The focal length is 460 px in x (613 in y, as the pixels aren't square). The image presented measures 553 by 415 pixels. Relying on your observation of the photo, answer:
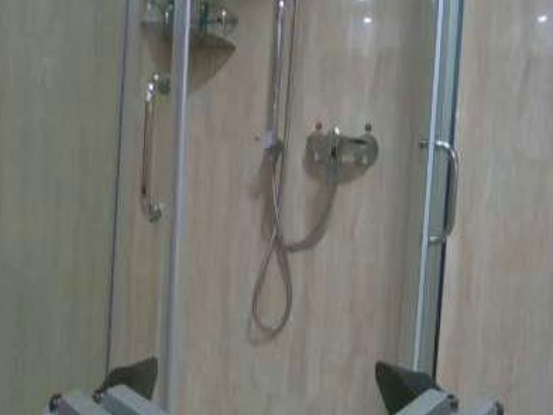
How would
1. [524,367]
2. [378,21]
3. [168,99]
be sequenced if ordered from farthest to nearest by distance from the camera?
[378,21]
[524,367]
[168,99]

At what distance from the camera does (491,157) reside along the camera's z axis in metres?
1.306

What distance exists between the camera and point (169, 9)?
2.197ft

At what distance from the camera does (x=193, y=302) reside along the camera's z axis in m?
1.459

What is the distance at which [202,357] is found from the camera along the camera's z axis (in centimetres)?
144.7

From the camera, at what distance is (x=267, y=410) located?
1.396 meters

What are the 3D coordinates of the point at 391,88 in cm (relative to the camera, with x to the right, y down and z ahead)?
(33.3, -26.1, 136.8)

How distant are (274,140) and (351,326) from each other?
47.3 cm

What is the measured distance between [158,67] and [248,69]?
0.818m

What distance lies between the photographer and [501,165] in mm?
1299

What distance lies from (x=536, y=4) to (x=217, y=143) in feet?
3.114

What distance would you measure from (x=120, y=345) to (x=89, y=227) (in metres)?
0.143

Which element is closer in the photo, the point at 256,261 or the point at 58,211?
the point at 58,211

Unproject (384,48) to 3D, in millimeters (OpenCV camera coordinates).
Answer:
(315, -350, 1377)

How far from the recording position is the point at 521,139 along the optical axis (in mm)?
1293

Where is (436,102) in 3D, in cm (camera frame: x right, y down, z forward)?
(31.5, -15.6, 93.2)

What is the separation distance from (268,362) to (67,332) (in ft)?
2.612

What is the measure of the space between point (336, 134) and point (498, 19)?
0.500 metres

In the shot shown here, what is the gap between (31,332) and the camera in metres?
0.720

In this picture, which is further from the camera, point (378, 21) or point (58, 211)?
point (378, 21)

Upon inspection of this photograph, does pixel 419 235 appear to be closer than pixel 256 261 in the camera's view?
Yes

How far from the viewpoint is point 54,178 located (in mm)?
718

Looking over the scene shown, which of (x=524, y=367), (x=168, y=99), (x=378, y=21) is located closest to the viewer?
(x=168, y=99)
